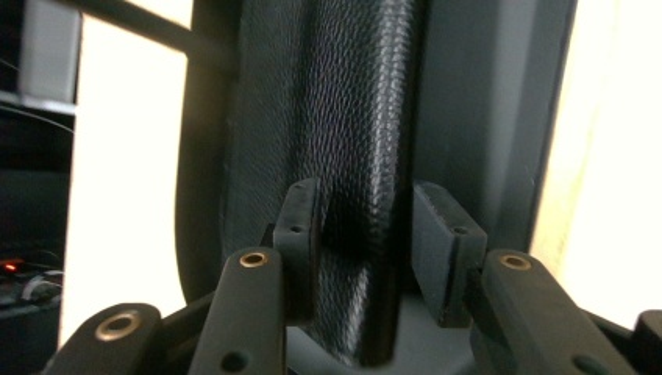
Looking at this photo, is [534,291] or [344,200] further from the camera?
[344,200]

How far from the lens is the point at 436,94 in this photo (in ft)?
0.428

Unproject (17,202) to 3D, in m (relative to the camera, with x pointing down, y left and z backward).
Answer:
(0.053, 1.139, -1.223)

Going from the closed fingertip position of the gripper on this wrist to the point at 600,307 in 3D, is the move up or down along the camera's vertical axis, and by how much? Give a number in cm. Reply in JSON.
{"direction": "down", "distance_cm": 3.0}

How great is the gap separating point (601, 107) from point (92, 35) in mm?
367

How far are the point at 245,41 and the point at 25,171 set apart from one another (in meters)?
1.476

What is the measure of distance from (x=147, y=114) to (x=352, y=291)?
0.712 ft

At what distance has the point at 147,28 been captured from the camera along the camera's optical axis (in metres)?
0.134

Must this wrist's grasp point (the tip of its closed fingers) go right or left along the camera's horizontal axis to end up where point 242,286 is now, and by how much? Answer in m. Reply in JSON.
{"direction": "left", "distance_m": 0.026}

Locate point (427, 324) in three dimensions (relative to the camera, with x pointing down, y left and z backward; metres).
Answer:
(0.048, -0.034, -0.118)

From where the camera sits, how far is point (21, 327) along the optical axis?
1.204m

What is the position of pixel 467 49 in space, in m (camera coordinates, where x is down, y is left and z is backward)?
(-0.051, -0.050, -0.123)

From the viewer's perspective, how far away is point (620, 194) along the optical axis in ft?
0.334

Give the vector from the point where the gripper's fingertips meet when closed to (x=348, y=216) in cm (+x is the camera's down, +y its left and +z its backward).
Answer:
(0.2, 0.4, 0.5)

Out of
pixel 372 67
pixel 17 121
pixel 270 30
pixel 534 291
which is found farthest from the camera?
pixel 17 121

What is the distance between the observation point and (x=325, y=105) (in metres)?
0.121

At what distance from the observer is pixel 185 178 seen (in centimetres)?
16.7

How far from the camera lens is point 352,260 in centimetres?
10.6

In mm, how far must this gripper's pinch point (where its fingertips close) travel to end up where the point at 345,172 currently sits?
14

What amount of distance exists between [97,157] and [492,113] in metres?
0.308

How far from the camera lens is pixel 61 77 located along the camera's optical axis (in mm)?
1195

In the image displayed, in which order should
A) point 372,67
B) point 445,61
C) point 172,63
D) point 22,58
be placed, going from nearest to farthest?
point 372,67 < point 445,61 < point 172,63 < point 22,58

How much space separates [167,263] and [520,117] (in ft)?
0.734

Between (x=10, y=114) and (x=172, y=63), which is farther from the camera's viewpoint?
(x=10, y=114)

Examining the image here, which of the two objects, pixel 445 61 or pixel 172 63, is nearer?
pixel 445 61

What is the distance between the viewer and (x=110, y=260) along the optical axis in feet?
0.899

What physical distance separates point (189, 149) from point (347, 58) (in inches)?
3.74
